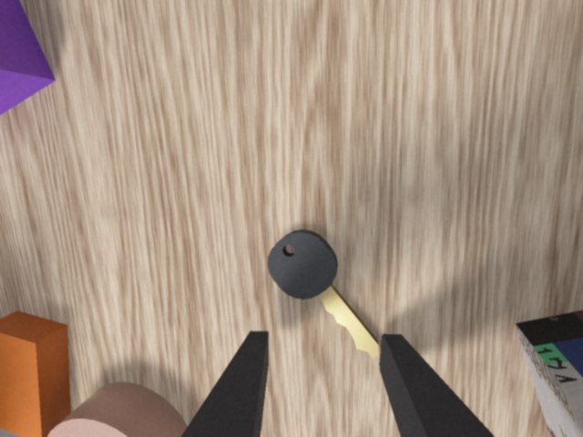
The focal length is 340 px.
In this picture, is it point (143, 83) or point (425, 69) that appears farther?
point (143, 83)

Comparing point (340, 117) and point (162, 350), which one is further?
point (162, 350)

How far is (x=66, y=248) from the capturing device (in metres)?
0.136

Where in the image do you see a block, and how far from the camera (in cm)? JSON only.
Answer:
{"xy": [33, 374], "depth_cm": 13.4}

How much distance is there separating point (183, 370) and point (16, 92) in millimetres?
117

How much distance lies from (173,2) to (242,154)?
0.165ft

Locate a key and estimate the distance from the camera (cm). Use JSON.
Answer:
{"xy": [316, 280], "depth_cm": 10.9}

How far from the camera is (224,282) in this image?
12.2 cm

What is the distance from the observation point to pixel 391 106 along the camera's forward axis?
3.82 inches

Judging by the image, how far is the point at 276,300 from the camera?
0.389 feet

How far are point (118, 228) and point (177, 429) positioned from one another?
8.2cm

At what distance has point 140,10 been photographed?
0.108m

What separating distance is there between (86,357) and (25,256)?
4.9 centimetres

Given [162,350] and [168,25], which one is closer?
[168,25]

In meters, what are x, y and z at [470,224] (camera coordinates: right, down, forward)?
(0.051, 0.002, 0.099)

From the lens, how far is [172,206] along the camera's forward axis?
120 mm

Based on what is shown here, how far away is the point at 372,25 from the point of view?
3.70 inches

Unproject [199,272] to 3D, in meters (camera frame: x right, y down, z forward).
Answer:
(-0.033, 0.019, 0.124)

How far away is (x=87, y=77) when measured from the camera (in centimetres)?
11.8
